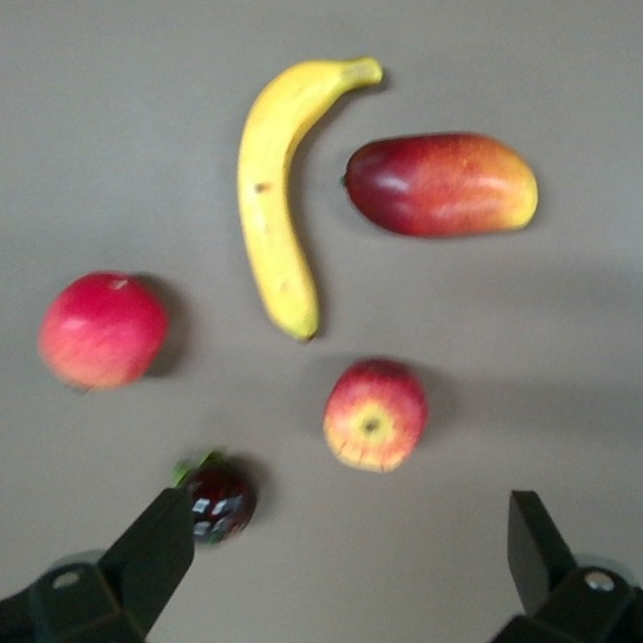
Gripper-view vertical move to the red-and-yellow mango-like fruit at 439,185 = up
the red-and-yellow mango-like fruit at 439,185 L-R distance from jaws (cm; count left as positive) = -4.3
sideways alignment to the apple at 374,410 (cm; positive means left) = -0.4
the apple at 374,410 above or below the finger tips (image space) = above
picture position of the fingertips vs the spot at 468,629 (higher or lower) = higher
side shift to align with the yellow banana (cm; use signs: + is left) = +4.1
